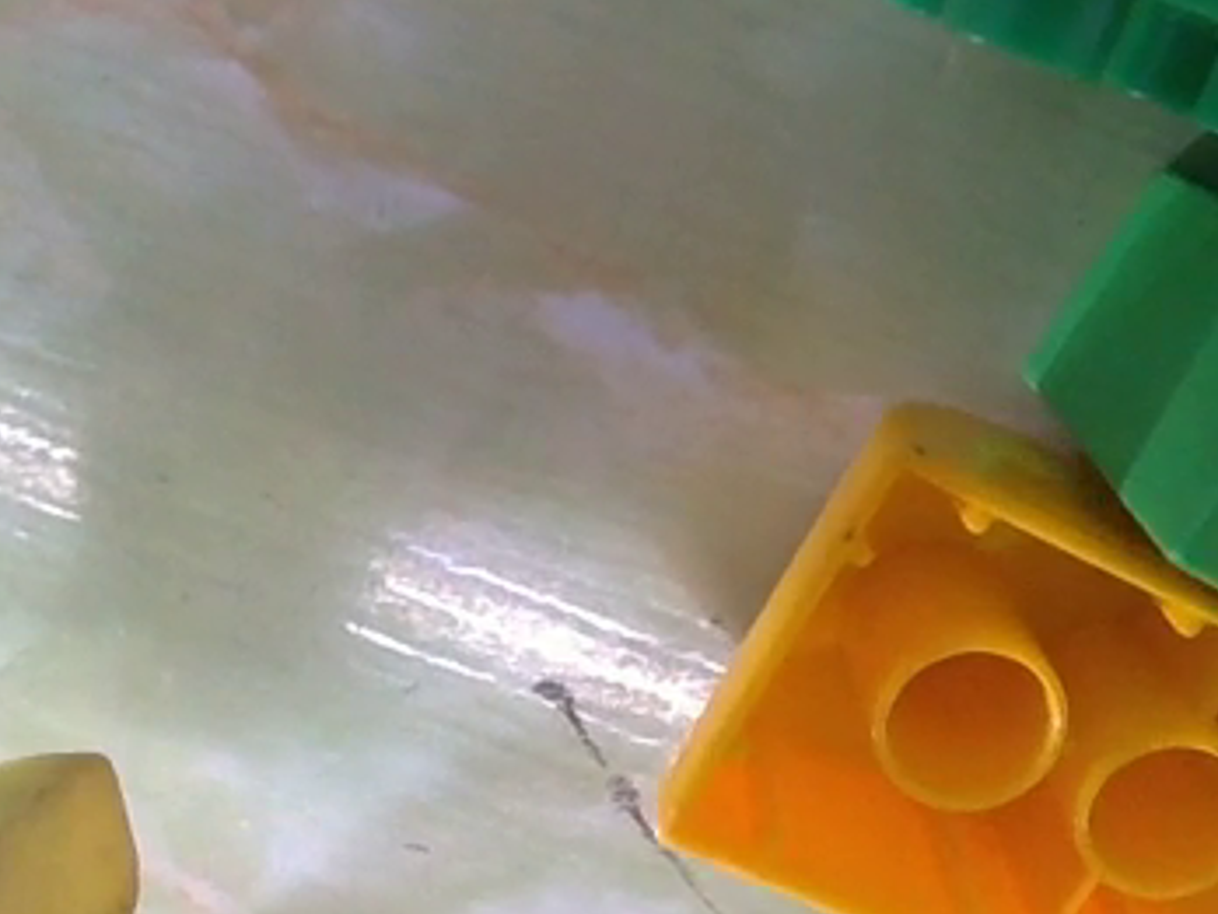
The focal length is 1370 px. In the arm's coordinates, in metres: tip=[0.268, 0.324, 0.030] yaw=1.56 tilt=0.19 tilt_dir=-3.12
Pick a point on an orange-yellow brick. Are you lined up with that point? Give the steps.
Orange-yellow brick: at (992, 782)
Going straight down, the gripper lands at: (693, 806)
Offset right in the image: about 0.019 m
Offset up in the image: about 0.003 m
Image right, in the arm's axes = (cos(yaw), sin(yaw)) = (cos(1.56), sin(1.56)) = (0.011, 1.000)
Image up, in the arm's axes = (-sin(yaw), cos(yaw)) = (-1.000, 0.011)
Move = offset right * image right + offset up * image up = 0.019 * (0.011, 1.000) + 0.003 * (-1.000, 0.011) = (-0.003, 0.019) m
Goal = tip + move = (0.268, 0.324) + (-0.003, 0.019) = (0.265, 0.343) m
Distance to move = sqrt((-0.003)^2 + 0.019^2) = 0.019 m
Lined up (within 0.02 m)? 0.019 < 0.02, so yes
